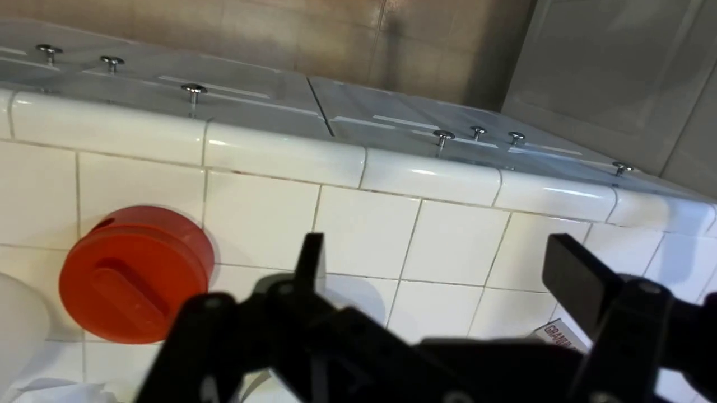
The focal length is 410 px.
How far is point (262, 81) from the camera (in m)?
0.742
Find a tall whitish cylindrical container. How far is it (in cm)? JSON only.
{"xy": [23, 309], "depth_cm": 39.2}
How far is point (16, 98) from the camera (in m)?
0.344
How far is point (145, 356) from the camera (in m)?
0.460
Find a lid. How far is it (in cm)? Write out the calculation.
Location: (133, 273)
Edges: (85, 329), (170, 236)
Span in the image = √((170 − 85)² + (329 − 236)²) = 126 px
Physical span ≈ 11.7 cm
Depth = focal length × physical span ÷ span in the image = 410 × 11.7 ÷ 126 = 38.1 cm
